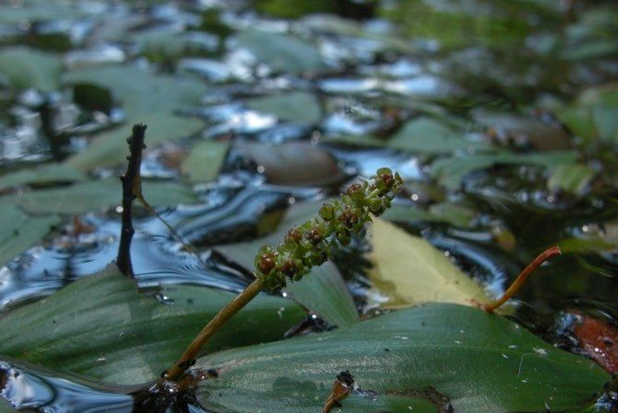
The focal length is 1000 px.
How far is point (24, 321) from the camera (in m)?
0.215
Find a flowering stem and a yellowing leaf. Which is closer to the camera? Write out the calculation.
Flowering stem: at (302, 250), depth ≈ 18.9 cm
Yellowing leaf: at (415, 271), depth ≈ 25.8 cm
Compare the depths: 18.9 < 25.8
Closer to the camera: flowering stem
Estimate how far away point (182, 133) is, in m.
0.346
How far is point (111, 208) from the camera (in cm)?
29.0
